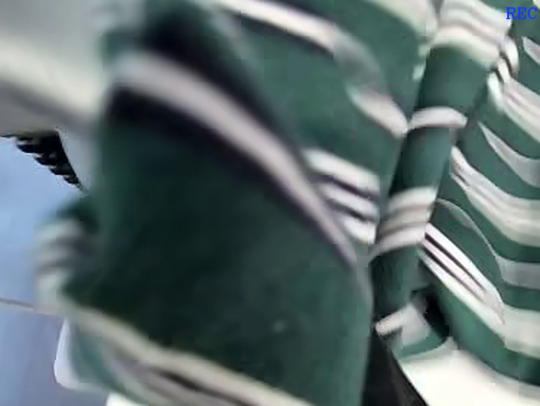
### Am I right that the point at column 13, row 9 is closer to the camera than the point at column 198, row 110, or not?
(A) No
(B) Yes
A

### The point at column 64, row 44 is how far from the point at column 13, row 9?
0.012 m

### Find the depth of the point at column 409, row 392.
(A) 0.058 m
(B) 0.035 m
A

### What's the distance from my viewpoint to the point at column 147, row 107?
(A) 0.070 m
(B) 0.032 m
A

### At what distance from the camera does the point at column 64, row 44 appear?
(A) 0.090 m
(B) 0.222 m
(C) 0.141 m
A

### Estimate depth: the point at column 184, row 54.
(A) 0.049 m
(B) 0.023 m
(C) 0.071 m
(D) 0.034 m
C

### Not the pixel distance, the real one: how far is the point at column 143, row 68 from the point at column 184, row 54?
0.006 m

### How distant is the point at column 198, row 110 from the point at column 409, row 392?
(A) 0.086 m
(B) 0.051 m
B

